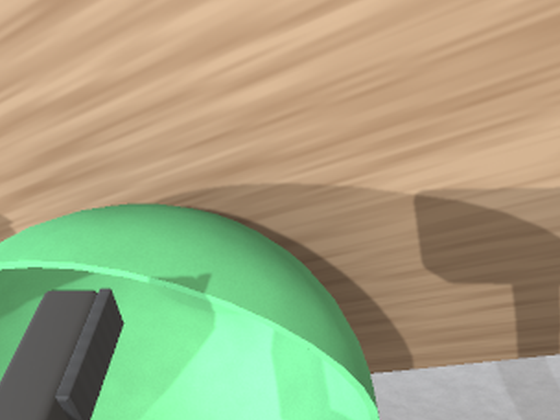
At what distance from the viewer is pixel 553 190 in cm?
16.5

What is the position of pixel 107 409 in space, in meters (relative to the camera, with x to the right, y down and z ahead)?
(-0.075, 0.087, 0.272)

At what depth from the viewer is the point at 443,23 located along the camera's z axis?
13.0 centimetres

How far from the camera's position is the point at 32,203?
9.30 inches

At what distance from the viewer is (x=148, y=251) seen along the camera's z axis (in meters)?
0.156

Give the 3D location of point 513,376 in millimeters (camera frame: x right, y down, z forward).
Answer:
(728, 510, 1744)

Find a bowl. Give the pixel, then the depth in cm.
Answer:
[179,343], 27.7 cm

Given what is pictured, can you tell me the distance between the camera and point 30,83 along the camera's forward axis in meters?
0.182

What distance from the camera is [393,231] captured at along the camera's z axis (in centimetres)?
19.8

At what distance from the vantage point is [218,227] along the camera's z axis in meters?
0.178

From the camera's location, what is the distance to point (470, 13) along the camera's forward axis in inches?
4.98
